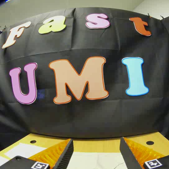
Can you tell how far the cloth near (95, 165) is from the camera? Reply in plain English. Roughly 325 millimeters.
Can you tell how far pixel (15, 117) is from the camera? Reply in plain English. Roughly 620 millimeters.
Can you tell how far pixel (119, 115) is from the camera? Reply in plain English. Roughly 579 millimeters.
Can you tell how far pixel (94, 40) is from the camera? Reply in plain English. Roughly 647 millimeters.
